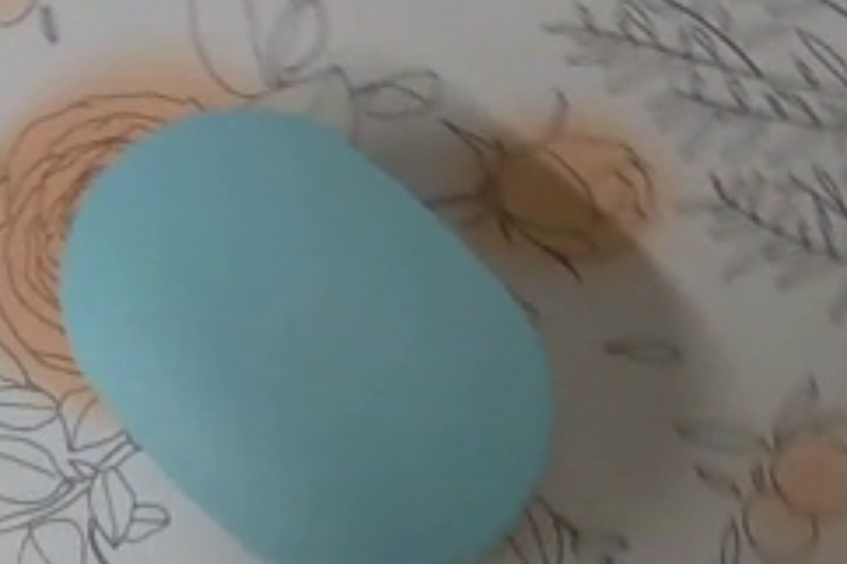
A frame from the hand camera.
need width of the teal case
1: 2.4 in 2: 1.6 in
2
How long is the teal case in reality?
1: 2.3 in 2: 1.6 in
1
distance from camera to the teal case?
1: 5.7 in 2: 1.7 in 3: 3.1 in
1
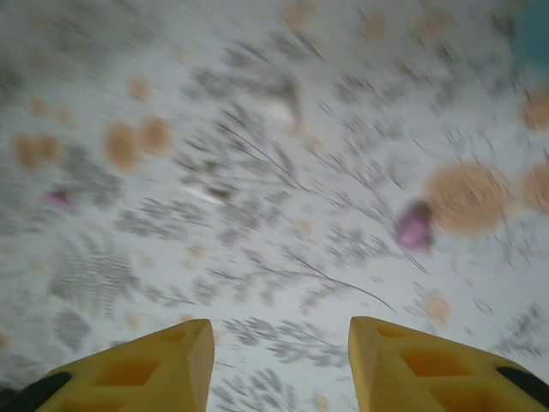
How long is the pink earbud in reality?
1.1 in
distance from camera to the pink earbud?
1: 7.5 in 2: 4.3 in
1
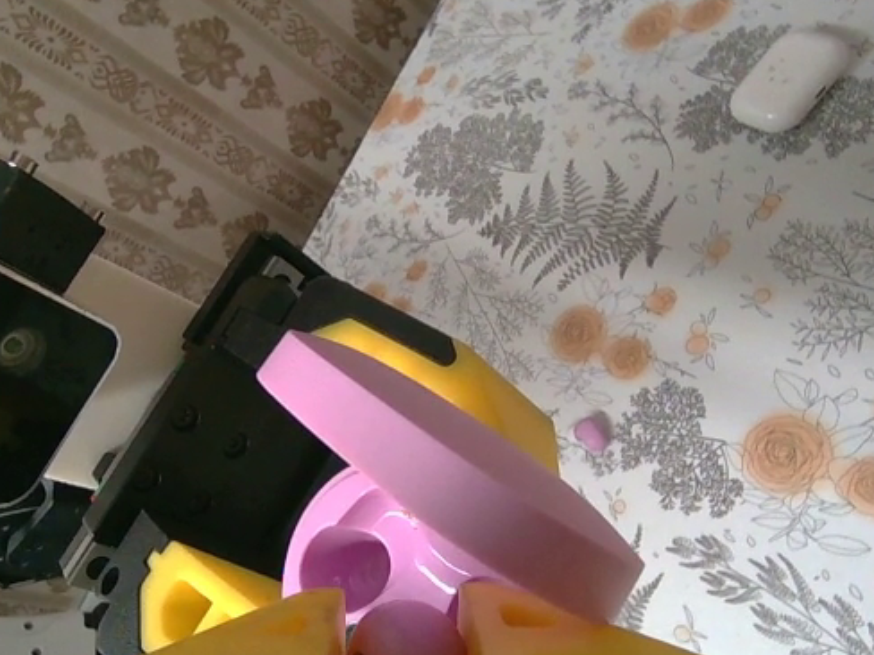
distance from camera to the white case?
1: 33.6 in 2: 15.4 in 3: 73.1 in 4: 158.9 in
2
